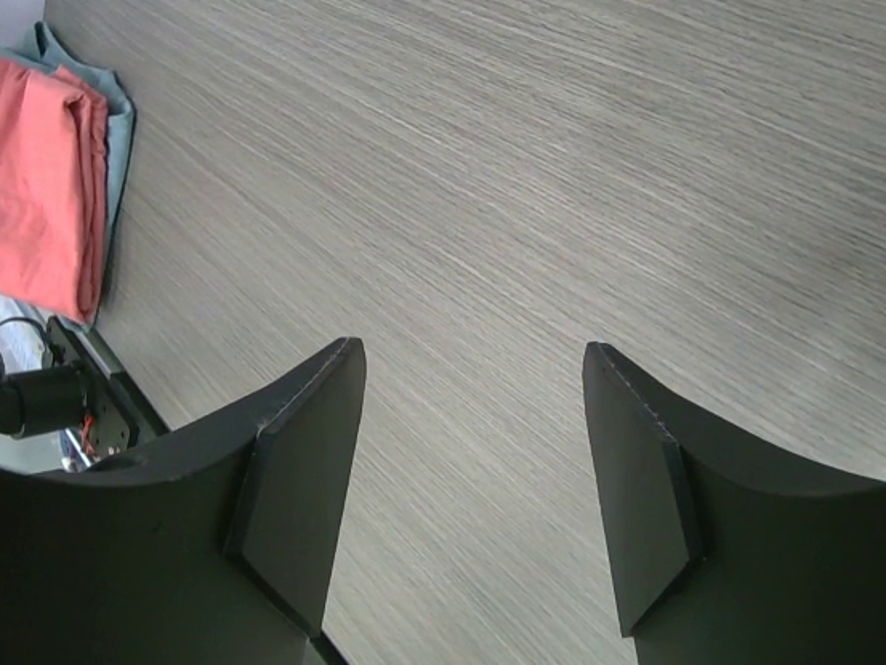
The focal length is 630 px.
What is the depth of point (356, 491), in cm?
39.5
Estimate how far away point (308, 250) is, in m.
0.410
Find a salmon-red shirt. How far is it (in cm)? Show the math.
Position in the image: (31, 185)
Endpoints: (36, 71), (36, 305)
Span in pixels = 305 − 71 = 234 px
Real span ≈ 20.8 cm
Distance from the camera = focal length × real span ÷ span in pixels = 630 × 20.8 ÷ 234 = 56.0 cm
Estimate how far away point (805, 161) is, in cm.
23.3
